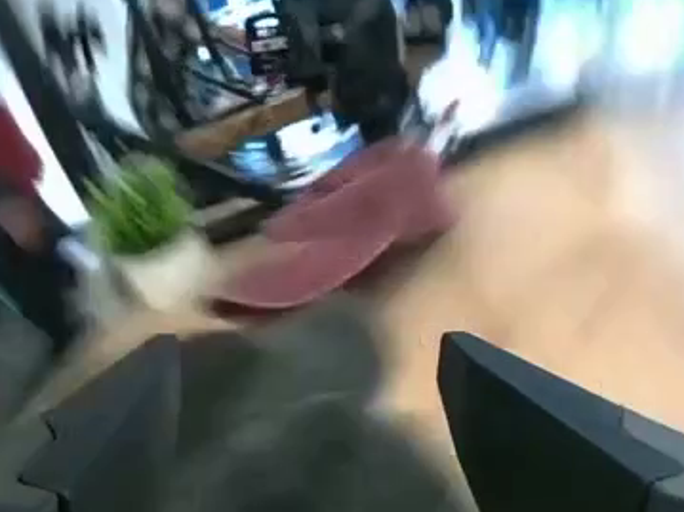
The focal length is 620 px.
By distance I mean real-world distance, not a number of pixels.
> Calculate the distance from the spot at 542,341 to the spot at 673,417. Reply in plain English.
The spot at 542,341 and the spot at 673,417 sit about 9.4 cm from each other.
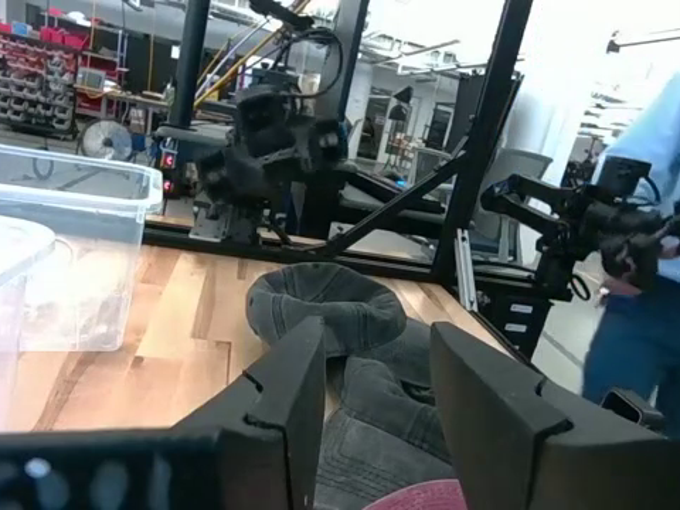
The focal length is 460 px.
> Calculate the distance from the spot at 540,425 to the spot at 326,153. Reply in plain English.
The spot at 540,425 and the spot at 326,153 sit about 54.0 cm from each other.
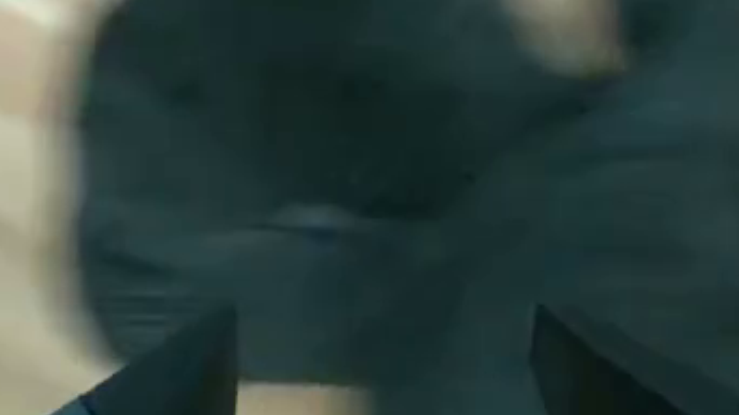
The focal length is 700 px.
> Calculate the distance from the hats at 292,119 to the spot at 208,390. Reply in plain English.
The hats at 292,119 and the spot at 208,390 sit about 19.0 cm from each other.
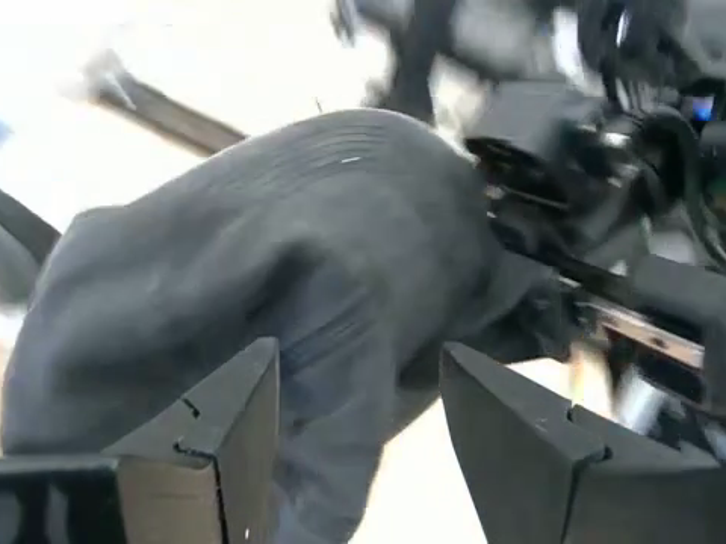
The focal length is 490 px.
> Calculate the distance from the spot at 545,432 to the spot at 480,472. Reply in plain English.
The spot at 545,432 and the spot at 480,472 sit about 2.4 cm from each other.
